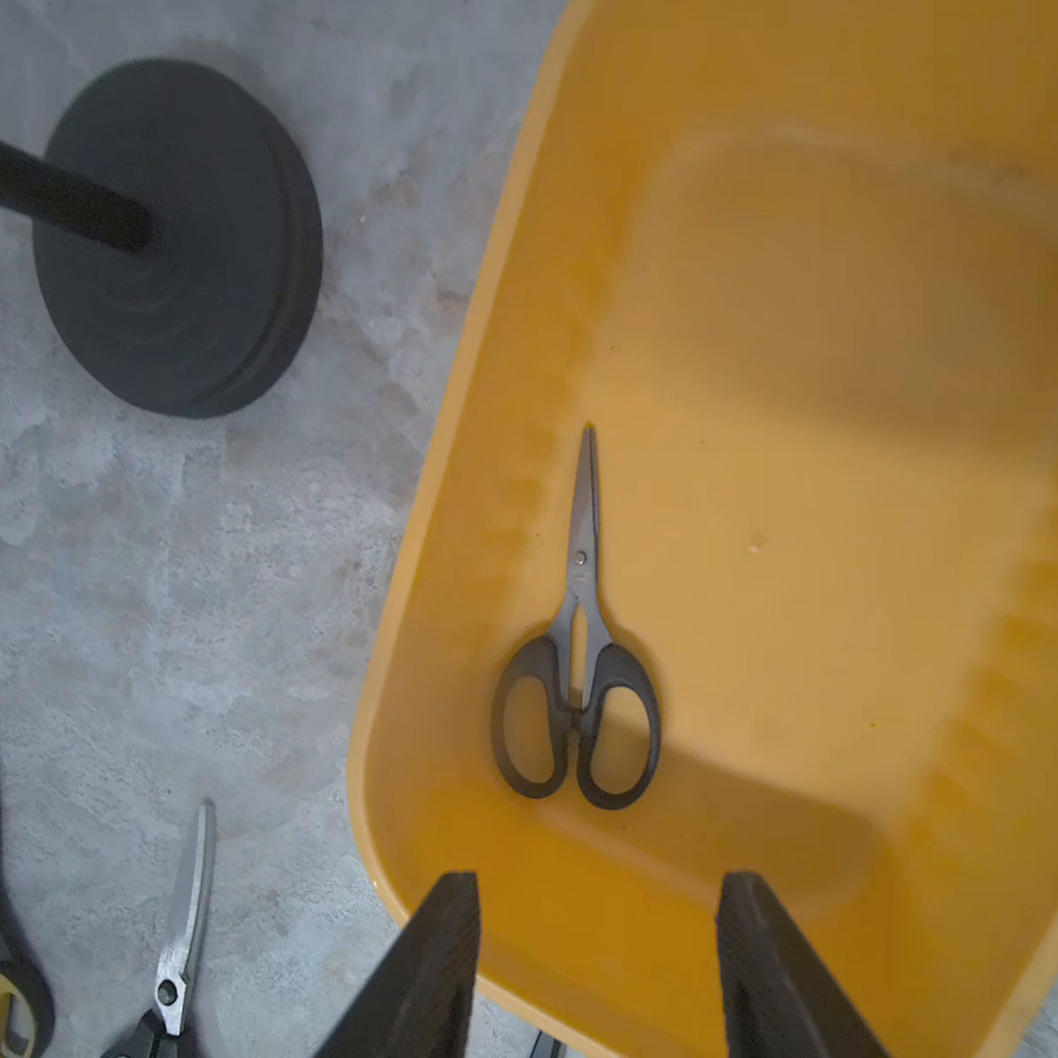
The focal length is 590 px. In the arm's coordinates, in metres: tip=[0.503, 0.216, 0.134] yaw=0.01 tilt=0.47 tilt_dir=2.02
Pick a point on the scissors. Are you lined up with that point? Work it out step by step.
Scissors: pixel (543, 659)
Going straight down, the gripper lands at: (667, 704)
Offset right in the picture ≈ -0.043 m
Offset up in the picture ≈ 0.012 m
Picture right, in the arm's axes = (cos(yaw), sin(yaw)) = (cos(0.01), sin(0.01)) = (1.000, 0.010)
Picture up, in the arm's axes = (-sin(yaw), cos(yaw)) = (-0.010, 1.000)
Move = offset right × picture right + offset up × picture up = -0.043 × (1.000, 0.010) + 0.012 × (-0.010, 1.000) = (-0.043, 0.012) m
Target = tip + move = (0.503, 0.216) + (-0.043, 0.012) = (0.460, 0.228) m
Distance to move = √((-0.043)² + 0.012²) = 0.045 m
Lined up (within 0.02 m)? 0.045 ≥ 0.02, so no
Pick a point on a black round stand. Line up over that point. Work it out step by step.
Black round stand: pixel (167, 196)
Going straight down, the gripper lands at: (667, 704)
Offset right in the picture ≈ -0.176 m
Offset up in the picture ≈ 0.164 m
Picture right, in the arm's axes = (cos(yaw), sin(yaw)) = (cos(0.01), sin(0.01)) = (1.000, 0.010)
Picture up, in the arm's axes = (-sin(yaw), cos(yaw)) = (-0.010, 1.000)
Move = offset right × picture right + offset up × picture up = -0.176 × (1.000, 0.010) + 0.164 × (-0.010, 1.000) = (-0.178, 0.162) m
Target = tip + move = (0.503, 0.216) + (-0.178, 0.162) = (0.325, 0.378) m
Distance to move = √((-0.178)² + 0.162²) = 0.241 m
Lined up before moving (within 0.02 m)? 0.241 ≥ 0.02, so no
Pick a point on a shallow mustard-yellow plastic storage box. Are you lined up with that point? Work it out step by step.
Shallow mustard-yellow plastic storage box: pixel (966, 288)
Going straight down, the gripper lands at: (667, 704)
Offset right in the picture ≈ 0.086 m
Offset up in the picture ≈ 0.122 m
Picture right, in the arm's axes = (cos(yaw), sin(yaw)) = (cos(0.01), sin(0.01)) = (1.000, 0.010)
Picture up, in the arm's axes = (-sin(yaw), cos(yaw)) = (-0.010, 1.000)
Move = offset right × picture right + offset up × picture up = 0.086 × (1.000, 0.010) + 0.122 × (-0.010, 1.000) = (0.085, 0.123) m
Target = tip + move = (0.503, 0.216) + (0.085, 0.123) = (0.588, 0.339) m
Distance to move = √(0.085² + 0.123²) = 0.150 m
Lined up (within 0.02 m)? 0.150 ≥ 0.02, so no
